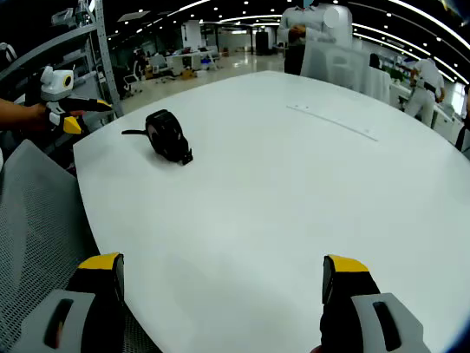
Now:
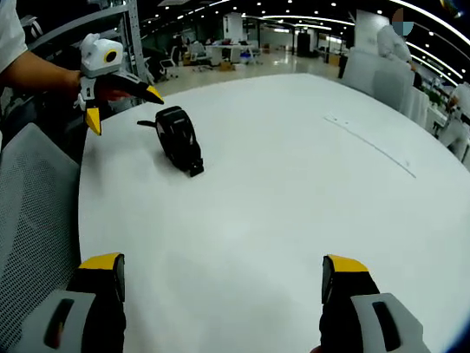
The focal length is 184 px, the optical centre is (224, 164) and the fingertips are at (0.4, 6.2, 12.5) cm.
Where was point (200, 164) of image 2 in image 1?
[189, 154]
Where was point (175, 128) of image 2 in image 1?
[166, 126]
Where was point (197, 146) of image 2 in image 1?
[184, 140]
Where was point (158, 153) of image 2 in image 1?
[148, 152]
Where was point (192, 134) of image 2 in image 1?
[180, 131]
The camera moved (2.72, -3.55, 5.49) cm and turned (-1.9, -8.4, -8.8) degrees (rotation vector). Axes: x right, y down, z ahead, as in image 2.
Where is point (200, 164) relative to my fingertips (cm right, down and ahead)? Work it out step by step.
Same point in image 1: (189, 154)
Lens distortion: small
With the camera's turn undone = (189, 154) rotated by (1.9, 8.4, 8.8) degrees = (219, 145)
Parallax in x = 219 - 200 = 19 px
Pixels from centre = 219 - 224 = -5 px
Depth = (focal length × move right - pixels from centre × move ahead) / parallax = (184 × 2.72 - (-5) × 5.49) / 19 = (500.48 - (-27.45)) / 19 = 527.93 / 19 = 27.8 cm
Right of the camera = (x - centre x) × depth / focal length = (200 - 224) × 27.8 / 184 = -3.6 cm
Down from the camera = (y - centre y) × depth / focal length = (164 - 164) × 27.8 / 184 = 0.0 cm
From the fingertips = (right, down, depth) - fingertips = (-3.6, 0.0, 27.8) - (0.4, 6.2, 12.5) = (-4.0, -6.2, 15.3) cm
Between the fingers? no
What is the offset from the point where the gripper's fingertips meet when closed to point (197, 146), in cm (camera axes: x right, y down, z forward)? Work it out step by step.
Same point in image 1: (184, 140)
Lens distortion: small
With the camera's turn undone = (184, 140) rotated by (1.9, 8.4, 8.8) degrees = (216, 131)
Parallax in x = 216 - 197 = 19 px
Pixels from centre = 216 - 224 = -8 px
Depth = (focal length × move right - pixels from centre × move ahead) / parallax = (184 × 2.72 - (-8) × 5.49) / 19 = (500.48 - (-43.92)) / 19 = 544.4 / 19 = 28.7 cm
Right of the camera ≈ -4.3 cm
Down from the camera ≈ -3.0 cm
From the fingertips = (right, down, depth) - fingertips = (-4.3, -3.0, 28.7) - (0.4, 6.2, 12.5) = (-4.7, -9.2, 16.2) cm
Between the fingers? no
